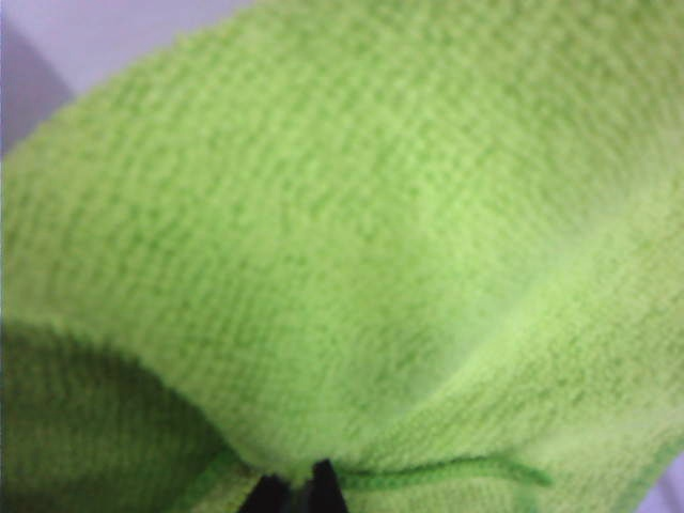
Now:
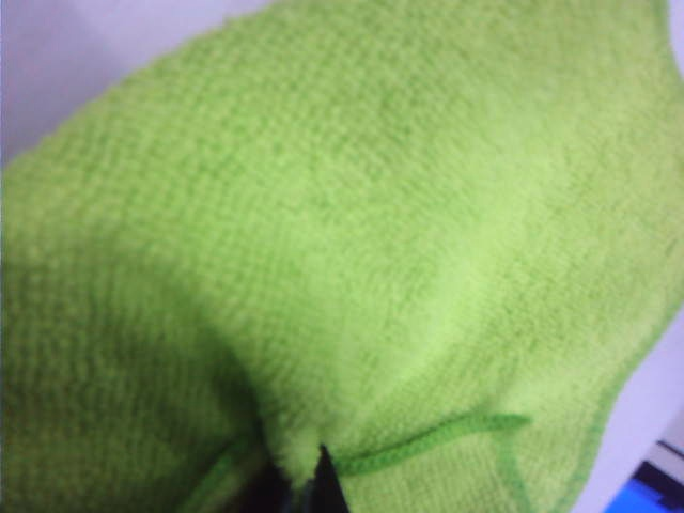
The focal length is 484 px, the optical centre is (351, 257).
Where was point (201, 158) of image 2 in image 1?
moved
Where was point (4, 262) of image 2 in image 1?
out of view
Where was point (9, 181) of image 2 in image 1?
out of view
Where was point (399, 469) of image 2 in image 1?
moved
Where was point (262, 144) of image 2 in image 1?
moved
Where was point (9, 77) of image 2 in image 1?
out of view
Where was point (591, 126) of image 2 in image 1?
out of view
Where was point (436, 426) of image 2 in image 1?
moved
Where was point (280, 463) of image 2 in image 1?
moved
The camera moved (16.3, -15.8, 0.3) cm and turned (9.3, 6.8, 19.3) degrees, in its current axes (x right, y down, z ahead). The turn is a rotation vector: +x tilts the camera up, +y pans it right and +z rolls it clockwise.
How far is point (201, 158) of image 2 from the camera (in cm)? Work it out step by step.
Match in image 1: it moved, so can't triangulate
Estimated depth ≈ 7.2 cm
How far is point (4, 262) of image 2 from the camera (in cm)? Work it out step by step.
Match in image 1: out of view, so can't triangulate
Estimated depth ≈ 6.5 cm
